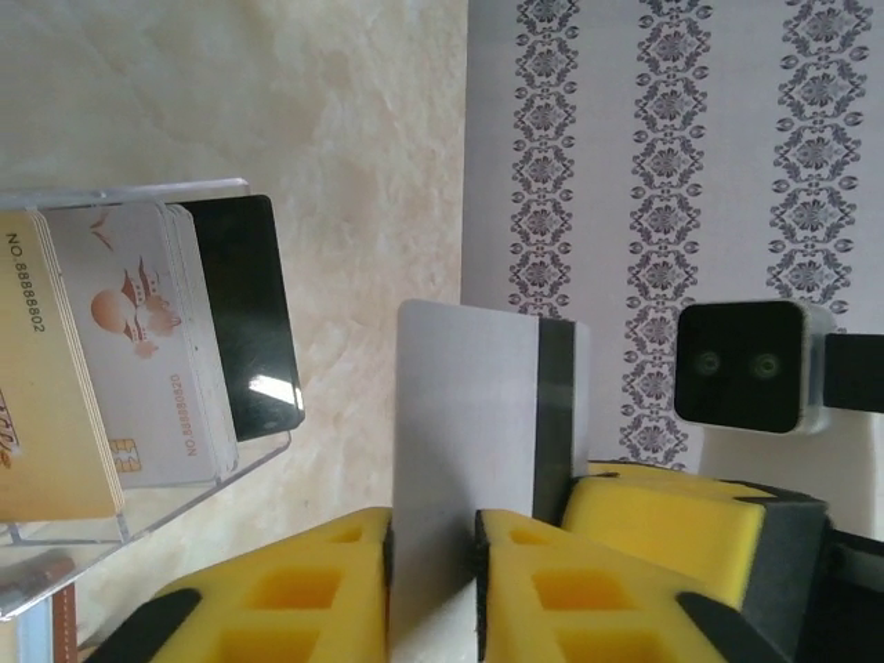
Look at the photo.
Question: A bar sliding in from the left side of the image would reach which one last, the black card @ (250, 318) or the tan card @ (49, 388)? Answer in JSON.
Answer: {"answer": "the black card"}

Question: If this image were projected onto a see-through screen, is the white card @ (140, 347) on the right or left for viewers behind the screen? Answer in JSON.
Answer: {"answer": "right"}

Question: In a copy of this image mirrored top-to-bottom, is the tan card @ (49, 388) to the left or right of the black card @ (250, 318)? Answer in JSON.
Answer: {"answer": "left"}

